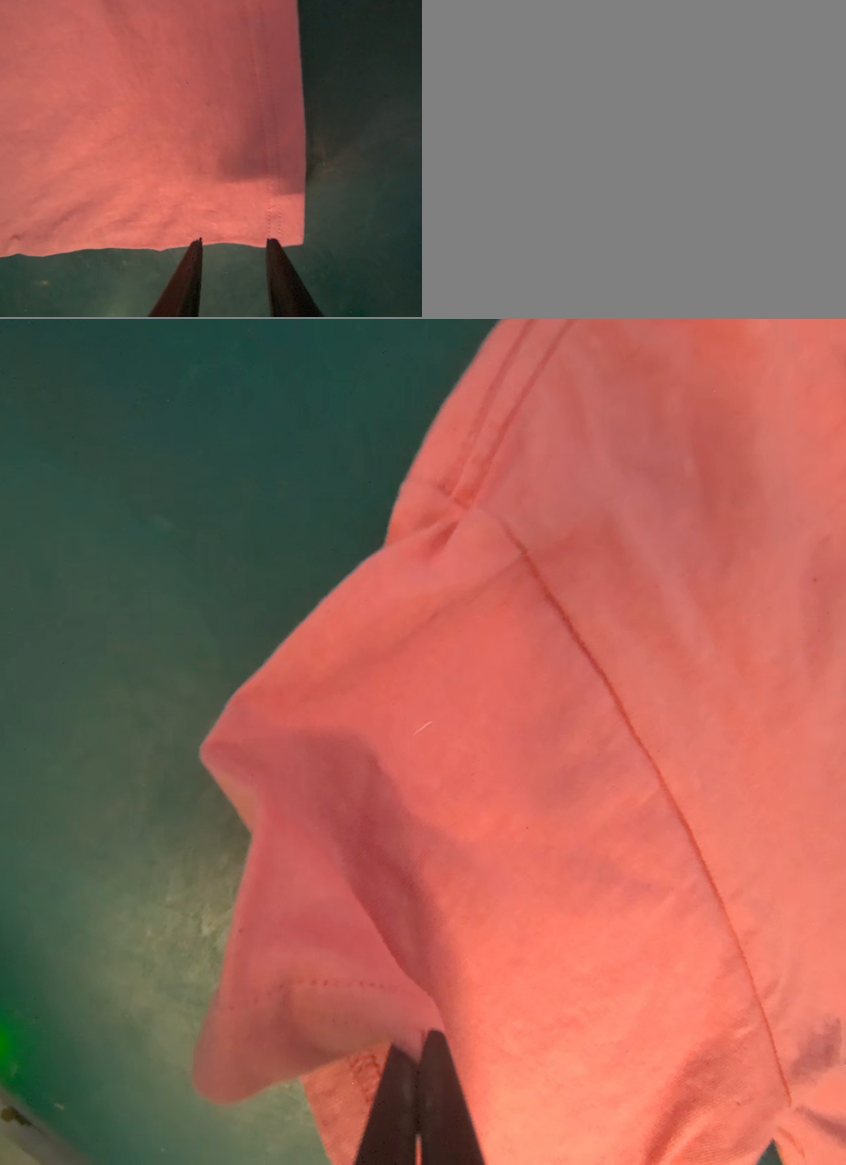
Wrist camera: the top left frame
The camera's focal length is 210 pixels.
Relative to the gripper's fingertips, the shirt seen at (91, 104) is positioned 7.1 cm left, 5.1 cm up and 4.4 cm forward.
